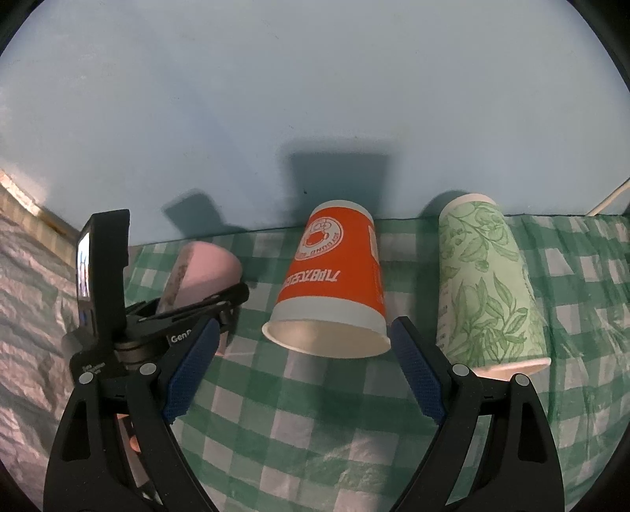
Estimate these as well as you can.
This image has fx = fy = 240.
### How distant is pixel (194, 253) from pixel (299, 207), in inches?
Pixel (194, 253) lies at a distance from pixel (299, 207) of about 4.4 inches.

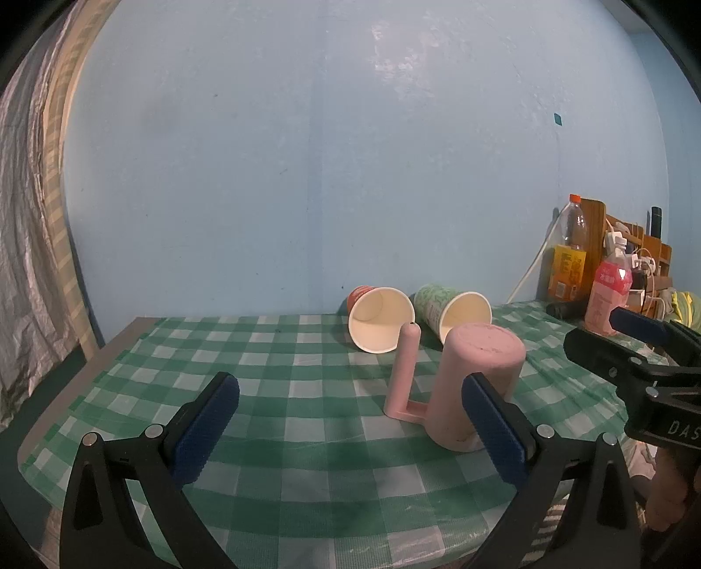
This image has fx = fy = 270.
### How distant is pixel (253, 331) from pixel (500, 153), in inches?
Pixel (253, 331) lies at a distance from pixel (500, 153) of about 21.8 inches.

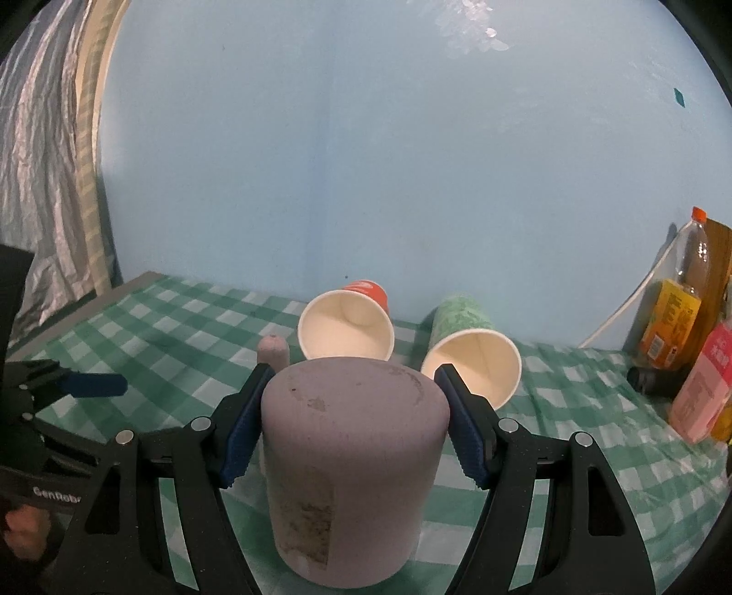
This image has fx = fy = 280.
### How distant is pixel (320, 383) from pixel (554, 219), in inches?
Pixel (320, 383) lies at a distance from pixel (554, 219) of about 13.2 inches.

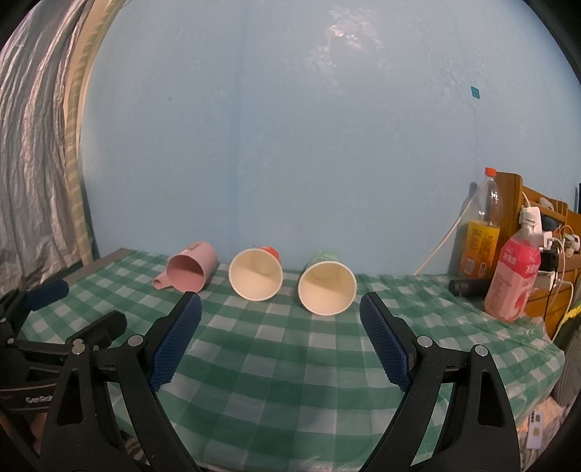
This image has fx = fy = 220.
### How distant is pixel (120, 84) from pixel (456, 126), in inches?
Pixel (120, 84) lies at a distance from pixel (456, 126) of about 34.2 inches.

